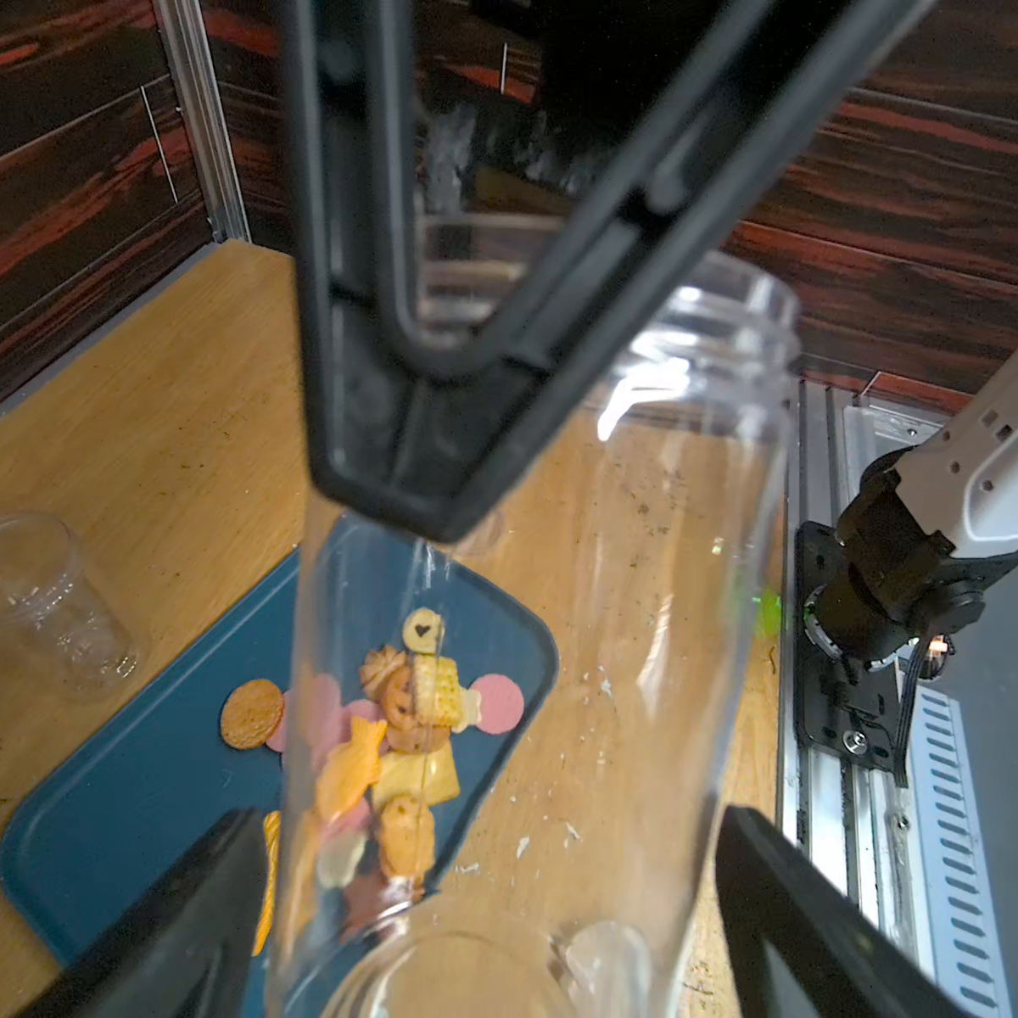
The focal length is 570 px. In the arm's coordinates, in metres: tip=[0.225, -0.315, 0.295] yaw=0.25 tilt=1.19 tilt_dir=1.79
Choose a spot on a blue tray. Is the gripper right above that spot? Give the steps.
Blue tray: pixel (152, 779)
Going straight down, the gripper lands at: (481, 838)
Gap right in the picture ≈ -0.184 m
Gap up in the picture ≈ 0.092 m
Picture right, in the arm's axes = (cos(yaw), sin(yaw)) = (cos(0.25), sin(0.25)) = (0.969, 0.247)
Picture up, in the arm's axes = (-sin(yaw), cos(yaw)) = (-0.247, 0.969)
Move = gap right × picture right + gap up × picture up = -0.184 × (0.969, 0.247) + 0.092 × (-0.247, 0.969) = (-0.201, 0.044) m
New position = tip + move = (0.225, -0.315) + (-0.201, 0.044) = (0.024, -0.271) m
Length of the move = √((-0.201)² + 0.044²) = 0.206 m
Lined up (within 0.02 m)? 0.206 ≥ 0.02, so no
